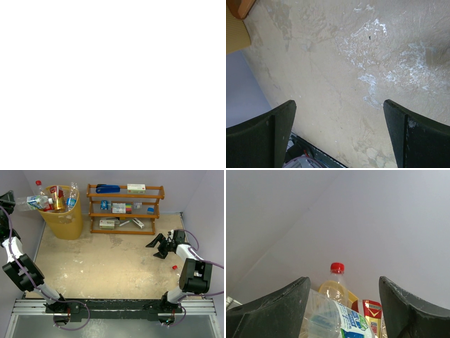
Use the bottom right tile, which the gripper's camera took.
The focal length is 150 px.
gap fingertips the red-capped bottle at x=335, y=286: 21 centimeters
